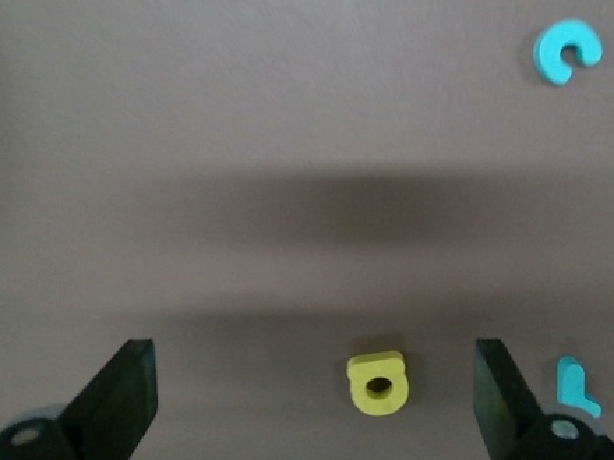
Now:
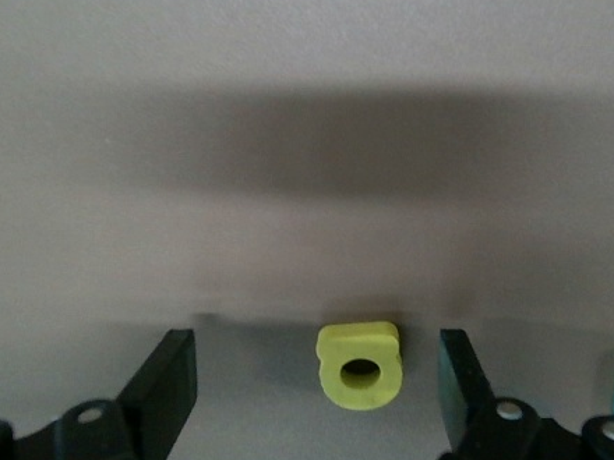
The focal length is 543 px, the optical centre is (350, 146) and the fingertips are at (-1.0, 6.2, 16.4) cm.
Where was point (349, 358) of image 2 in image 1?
[371, 378]
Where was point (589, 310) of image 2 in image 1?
[531, 330]
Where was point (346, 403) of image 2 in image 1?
[370, 411]
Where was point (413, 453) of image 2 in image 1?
[419, 449]
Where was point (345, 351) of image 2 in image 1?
[368, 373]
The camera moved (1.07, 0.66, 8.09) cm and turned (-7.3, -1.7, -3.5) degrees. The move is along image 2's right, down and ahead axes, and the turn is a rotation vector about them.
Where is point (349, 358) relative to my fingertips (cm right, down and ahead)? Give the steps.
In image 1: (371, 378)
Lens distortion: small
Corrected for the turn = (371, 378) rotated by (7.3, 1.7, 3.5) degrees = (374, 302)
Parallax in y = 302 - 358 = -56 px
Pixels from centre = 302 - 146 = 156 px
Depth = (focal length · move down - pixels from centre · move ahead) / parallax = (543 · 0.66 - 156 · 8.09) / (-56) = (358.38 - 1262.04) / (-56) = -903.66 / (-56) = 16.1 cm
Right of the camera = (x - centre x) · depth / focal length = (349 - 350) · 16.1 / 543 = 0.0 cm
Down from the camera = (y - centre y) · depth / focal length = (358 - 146) · 16.1 / 543 = 6.3 cm
Offset = (right, down, depth) - fingertips = (0.0, 6.3, 16.1) - (-1.0, 6.2, 16.4) = (1.0, 0.1, -0.3) cm
Between the fingers? yes
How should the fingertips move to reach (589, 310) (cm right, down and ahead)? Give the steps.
In image 1: (531, 330)
Lens distortion: small
Corrected for the turn = (531, 330) rotated by (7.3, 1.7, 3.5) degrees = (533, 268)
Parallax in x = 533 - 589 = -56 px
Pixels from centre = 533 - 350 = 183 px
Depth = (focal length · move right - pixels from centre · move ahead) / parallax = (543 · 1.07 - 183 · 8.09) / (-56) = (581.01 - 1480.47) / (-56) = -899.46 / (-56) = 16.1 cm
Right of the camera = (x - centre x) · depth / focal length = (589 - 350) · 16.1 / 543 = 7.1 cm
Down from the camera = (y - centre y) · depth / focal length = (310 - 146) · 16.1 / 543 = 4.9 cm
Offset = (right, down, depth) - fingertips = (7.1, 4.9, 16.1) - (-1.0, 6.2, 16.4) = (8.1, -1.3, -0.3) cm
Between the fingers? no
